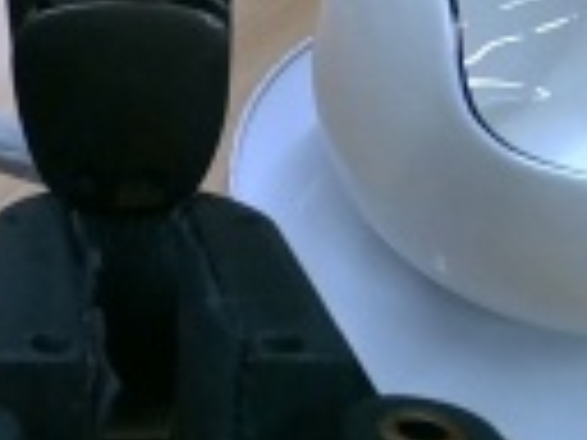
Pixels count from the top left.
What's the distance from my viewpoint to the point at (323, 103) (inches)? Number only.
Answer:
10.0
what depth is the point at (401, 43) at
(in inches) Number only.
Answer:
8.6
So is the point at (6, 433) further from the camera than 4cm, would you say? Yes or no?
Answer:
yes
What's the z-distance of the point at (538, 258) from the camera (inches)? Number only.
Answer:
8.8
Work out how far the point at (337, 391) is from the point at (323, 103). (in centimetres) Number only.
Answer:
17.7
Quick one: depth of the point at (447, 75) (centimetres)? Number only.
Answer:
21.2
